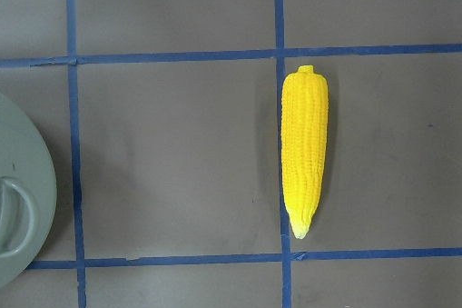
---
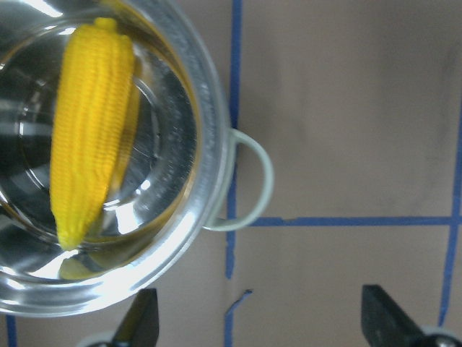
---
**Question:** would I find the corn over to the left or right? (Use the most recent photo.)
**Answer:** left

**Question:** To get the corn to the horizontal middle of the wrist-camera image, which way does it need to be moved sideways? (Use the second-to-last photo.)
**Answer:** left

